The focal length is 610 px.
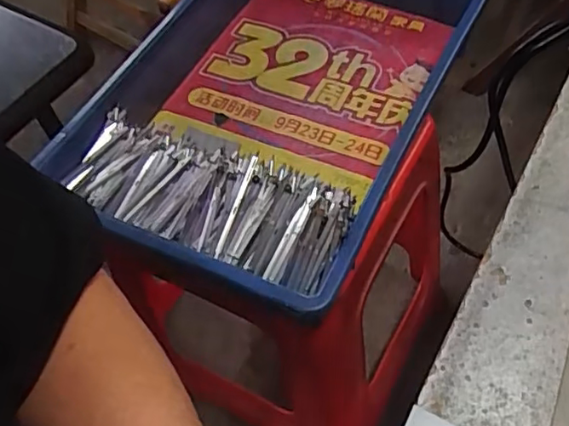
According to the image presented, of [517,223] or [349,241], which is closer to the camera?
[517,223]

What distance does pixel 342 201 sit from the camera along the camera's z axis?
45.5cm

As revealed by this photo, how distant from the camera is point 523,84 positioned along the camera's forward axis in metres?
1.10

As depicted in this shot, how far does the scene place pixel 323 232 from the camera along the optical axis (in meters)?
0.46

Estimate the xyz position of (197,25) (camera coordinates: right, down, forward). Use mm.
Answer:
(-93, -202, 662)

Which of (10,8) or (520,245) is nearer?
(520,245)

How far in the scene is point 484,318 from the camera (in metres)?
0.31

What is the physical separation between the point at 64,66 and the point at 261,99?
0.19m

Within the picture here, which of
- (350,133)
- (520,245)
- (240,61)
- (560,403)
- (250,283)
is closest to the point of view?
(560,403)

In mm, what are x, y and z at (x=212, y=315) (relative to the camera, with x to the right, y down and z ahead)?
(-118, 170, 1016)

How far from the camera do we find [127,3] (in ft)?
3.88

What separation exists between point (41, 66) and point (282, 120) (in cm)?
23.9

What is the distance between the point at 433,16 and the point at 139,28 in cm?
68.2

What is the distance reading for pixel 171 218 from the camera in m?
0.51

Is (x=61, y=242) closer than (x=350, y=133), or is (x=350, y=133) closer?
(x=61, y=242)

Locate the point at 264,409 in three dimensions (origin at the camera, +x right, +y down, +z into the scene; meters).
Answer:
(-0.024, 0.248, 0.766)

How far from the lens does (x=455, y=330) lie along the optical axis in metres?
0.31

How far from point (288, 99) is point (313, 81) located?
0.111 feet

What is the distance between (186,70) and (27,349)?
1.415 feet

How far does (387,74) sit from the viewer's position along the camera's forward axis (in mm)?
628

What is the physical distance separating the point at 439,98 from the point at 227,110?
70.7 cm

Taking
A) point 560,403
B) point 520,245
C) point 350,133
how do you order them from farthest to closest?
1. point 350,133
2. point 520,245
3. point 560,403

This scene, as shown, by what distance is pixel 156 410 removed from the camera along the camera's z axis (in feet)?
0.90
